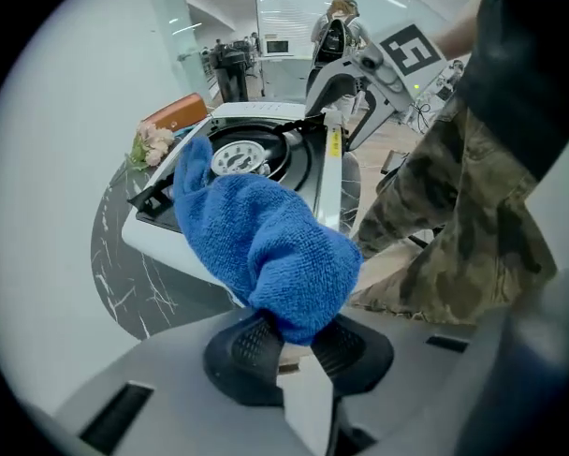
From the camera, how far is point (243, 242) (cm)? Digits only.

8.6

Let me know the depth of point (359, 128). Give it in cm. Digits only.

16.0

Report the point-to-point distance between point (285, 129) and point (211, 223). Give it in cm. Digits only.

15.8

Say how far point (229, 268) is from point (305, 333). Give it in cm. Digits only.

6.2

Range to point (229, 268) (cm)? Digits only.

8.7

